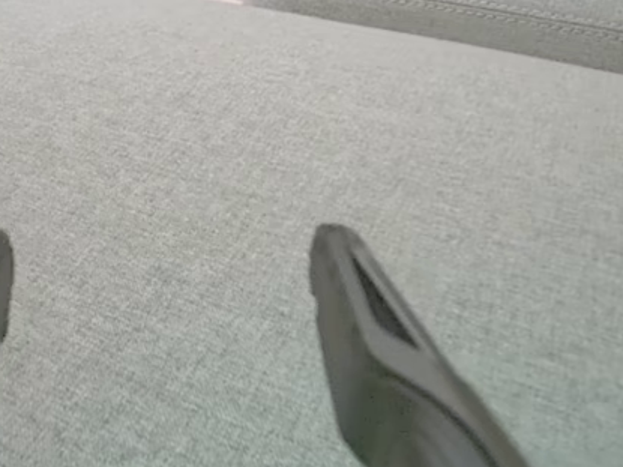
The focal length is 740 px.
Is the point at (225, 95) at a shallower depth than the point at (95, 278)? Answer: Nope
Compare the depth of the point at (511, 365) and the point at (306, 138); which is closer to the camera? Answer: point at (511, 365)
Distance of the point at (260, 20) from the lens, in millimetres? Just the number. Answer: 382
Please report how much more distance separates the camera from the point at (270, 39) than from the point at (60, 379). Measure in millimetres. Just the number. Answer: 181
